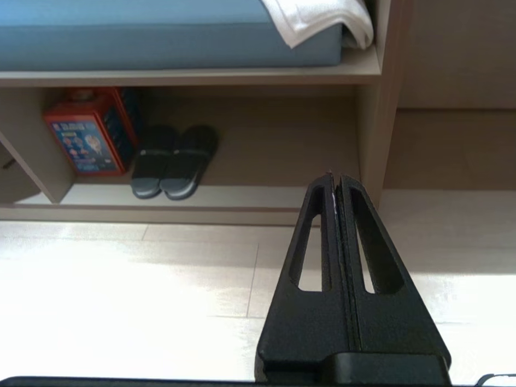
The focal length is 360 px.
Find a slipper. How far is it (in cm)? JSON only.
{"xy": [197, 144], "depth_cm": 100.2}
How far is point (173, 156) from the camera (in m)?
0.97
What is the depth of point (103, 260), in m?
0.88
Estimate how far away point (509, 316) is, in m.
0.75
